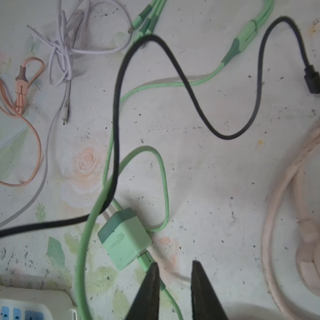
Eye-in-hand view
1. Follow the gripper's pointing line: does it get within 3.9cm of the green adapter located at (124, 239)?
A. Yes
B. No
B. No
